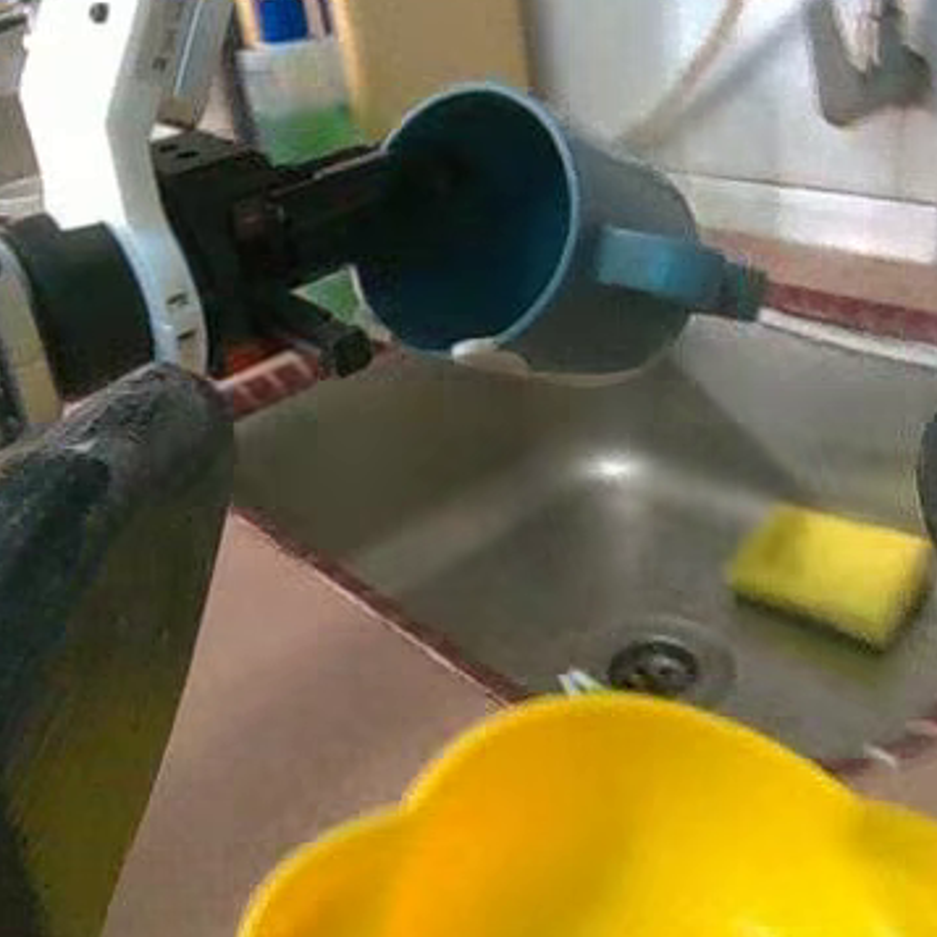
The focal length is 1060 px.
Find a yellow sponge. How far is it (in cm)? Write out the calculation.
Pixel: (849, 576)
Edges: (748, 536), (918, 600)
Size in the image = sqrt((918 - 748)^2 + (600 - 536)^2) = 182 px
True size ≈ 9.9 cm
Distance from the camera = focal length * true size / size in the image = 1060 * 9.9 / 182 = 57.7 cm
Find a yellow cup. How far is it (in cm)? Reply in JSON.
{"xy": [604, 851], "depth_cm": 22.3}
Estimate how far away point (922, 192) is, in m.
0.611
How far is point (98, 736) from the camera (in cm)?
7.0
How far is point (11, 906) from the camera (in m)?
0.061
